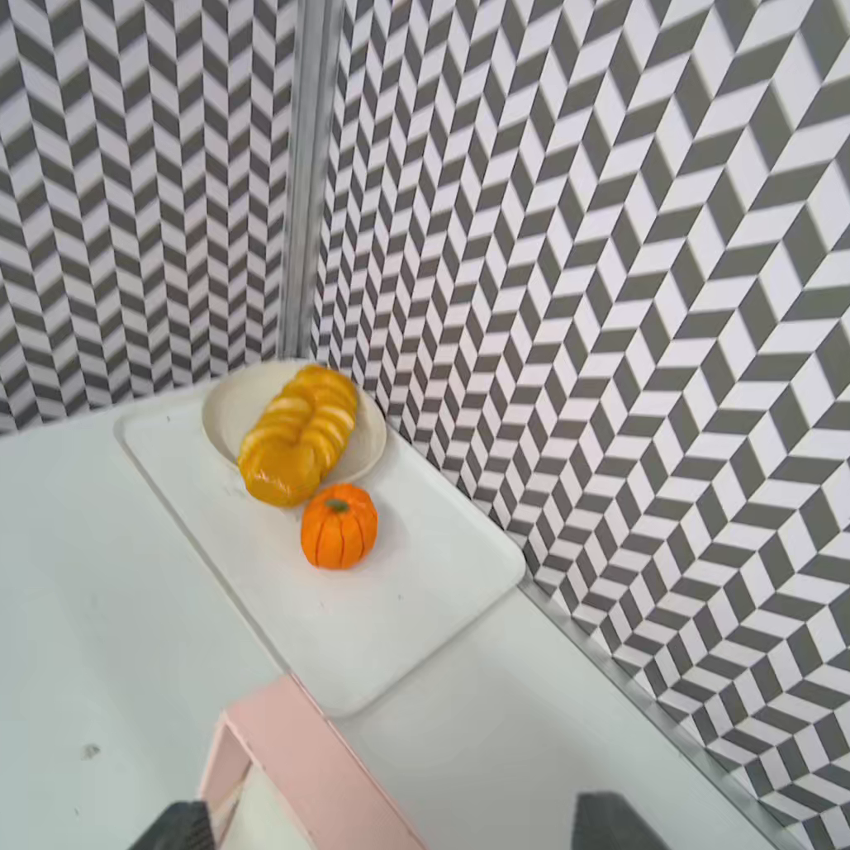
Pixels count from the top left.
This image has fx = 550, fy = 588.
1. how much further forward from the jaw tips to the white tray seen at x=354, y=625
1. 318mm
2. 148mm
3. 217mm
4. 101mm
1. 318mm
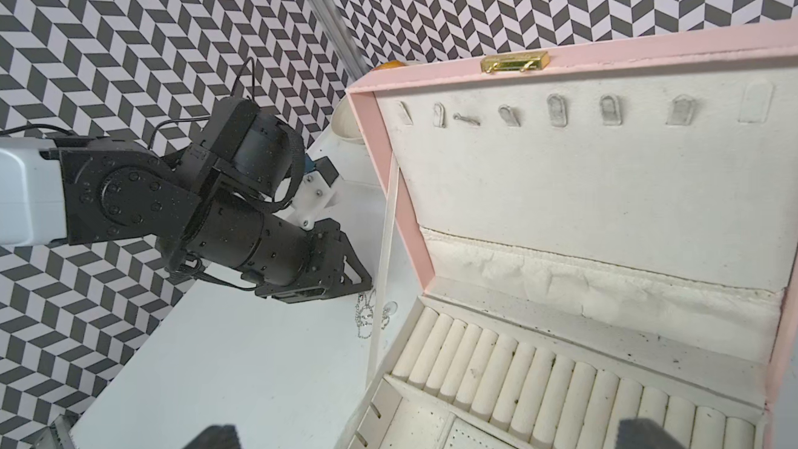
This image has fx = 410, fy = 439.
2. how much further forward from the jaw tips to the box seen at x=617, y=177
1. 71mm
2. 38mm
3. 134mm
3. 134mm
